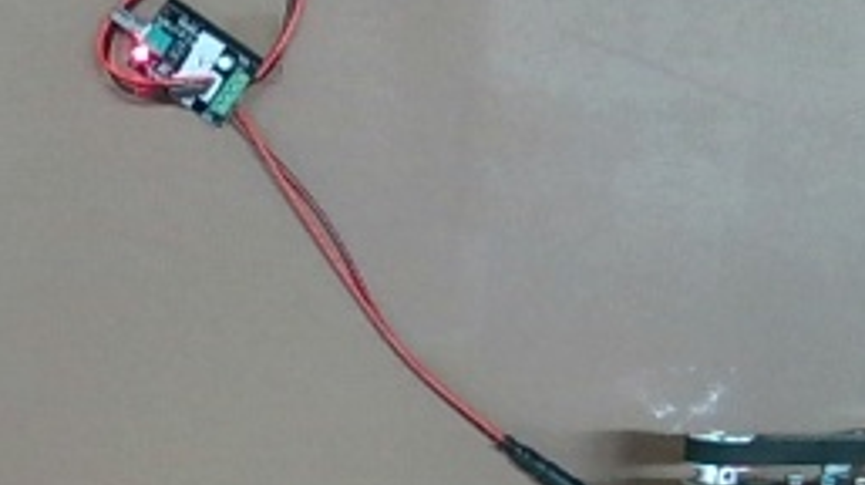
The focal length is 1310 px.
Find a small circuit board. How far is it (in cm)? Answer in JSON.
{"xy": [183, 48], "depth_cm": 55.6}
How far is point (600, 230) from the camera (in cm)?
58.5
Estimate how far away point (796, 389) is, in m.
0.598
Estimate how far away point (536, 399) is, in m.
0.596
